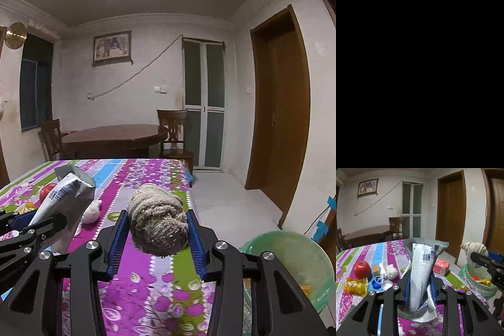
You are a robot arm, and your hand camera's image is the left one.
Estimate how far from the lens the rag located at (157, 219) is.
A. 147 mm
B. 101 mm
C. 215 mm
B. 101 mm
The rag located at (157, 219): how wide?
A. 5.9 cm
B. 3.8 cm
B. 3.8 cm
